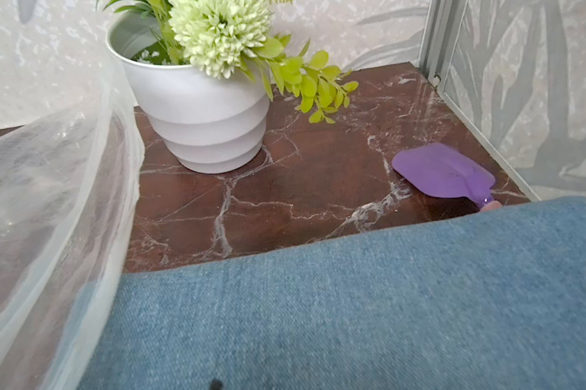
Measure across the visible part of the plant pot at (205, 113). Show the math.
True size ≈ 12.9 cm
Opposite edges: (121, 64), (259, 147)
Apparent size = sqrt((259 - 121)^2 + (147 - 64)^2) = 161 px
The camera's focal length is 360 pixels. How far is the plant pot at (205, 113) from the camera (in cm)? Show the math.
Distance from the camera = focal length * true size / apparent size = 360 * 12.9 / 161 = 28.8 cm
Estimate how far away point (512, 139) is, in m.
0.41
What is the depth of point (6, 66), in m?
0.39
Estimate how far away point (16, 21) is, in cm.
36.2
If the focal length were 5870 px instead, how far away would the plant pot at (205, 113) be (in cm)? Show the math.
Distance from the camera = focal length * true size / apparent size = 5870 * 12.9 / 161 = 470.3 cm
